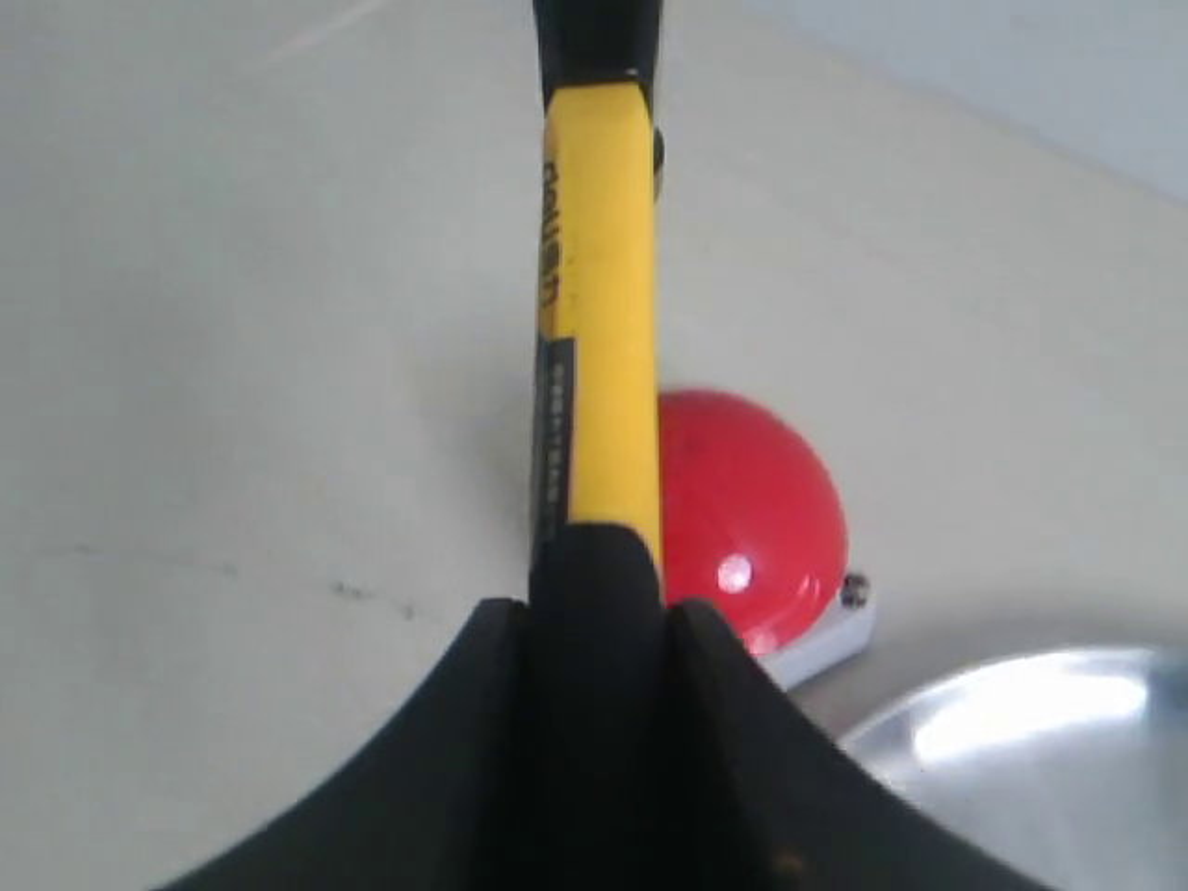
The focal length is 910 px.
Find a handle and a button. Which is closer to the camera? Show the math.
Handle: pixel (598, 281), depth ≈ 11.3 cm
Button: pixel (756, 515), depth ≈ 25.2 cm
Depths: 11.3 < 25.2
Answer: handle
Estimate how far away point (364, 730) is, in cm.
30.0
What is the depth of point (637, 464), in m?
0.105
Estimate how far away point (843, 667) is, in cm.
28.9
